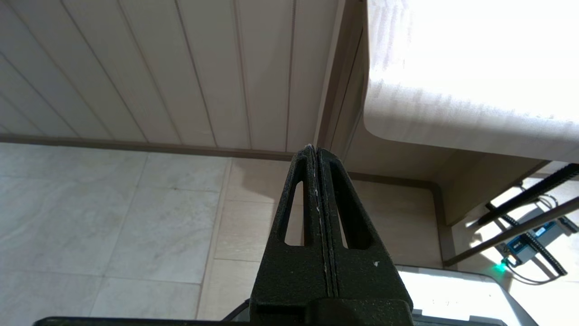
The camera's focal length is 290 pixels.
Query: What's the distance between point 282,19 and point 552,203, in cm? Tell me briefly.
Result: The actual distance between point 282,19 and point 552,203 is close to 109.8cm.
Query: What's the camera's distance to point 154,219, in cm? Tell me briefly.
Result: In camera coordinates, point 154,219 has a depth of 99.8cm.
Query: Distance of point 226,214 from the lens, in cm? Tell me briefly.
Result: Point 226,214 has a depth from the camera of 101.4cm.
Query: How far is point 282,19 from me, looking through this camera, in cm? Tell me briefly.
Result: Point 282,19 appears at a camera distance of 63.0cm.
Query: If I'm looking through this camera, how far away is point 441,171, in cm? Tell me briefly.
Result: Measured from the camera, point 441,171 is 103.4cm away.
Query: What distance separates point 154,219 from point 135,120, in cm? Tell me briefly.
Result: A straight line from point 154,219 to point 135,120 would be 34.4cm long.
Query: Is the camera closer to point 438,72 than to point 552,203? True or false?
Result: True.
